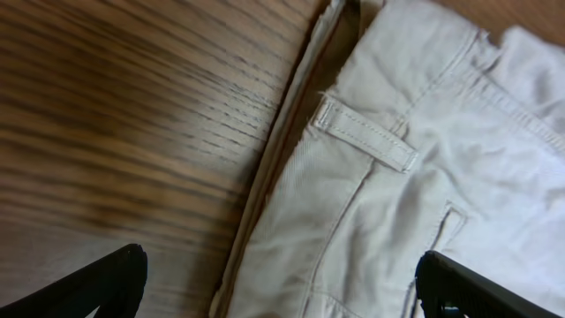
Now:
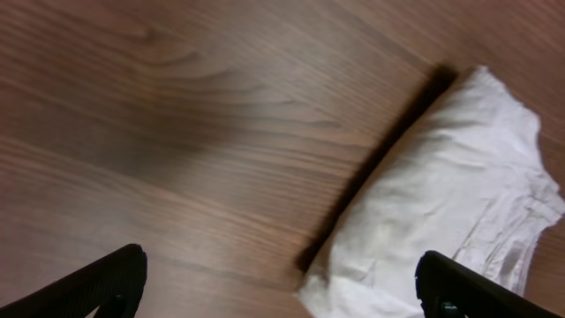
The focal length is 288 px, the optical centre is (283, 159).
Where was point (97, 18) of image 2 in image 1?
out of view
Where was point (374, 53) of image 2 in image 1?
out of view
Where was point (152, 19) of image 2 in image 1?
out of view
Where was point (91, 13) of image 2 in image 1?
out of view
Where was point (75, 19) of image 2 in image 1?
out of view
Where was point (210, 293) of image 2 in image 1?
out of view
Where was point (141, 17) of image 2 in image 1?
out of view
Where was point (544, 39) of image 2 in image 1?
out of view
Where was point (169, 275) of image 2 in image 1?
out of view
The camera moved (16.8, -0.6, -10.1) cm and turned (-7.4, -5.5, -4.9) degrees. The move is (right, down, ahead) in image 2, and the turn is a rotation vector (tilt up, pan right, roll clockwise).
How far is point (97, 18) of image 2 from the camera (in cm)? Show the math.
Match in image 1: out of view, so can't triangulate
Depth by eye: about 21.1 cm
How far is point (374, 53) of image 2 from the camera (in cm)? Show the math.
Match in image 1: out of view, so can't triangulate
Depth by eye: about 27.0 cm
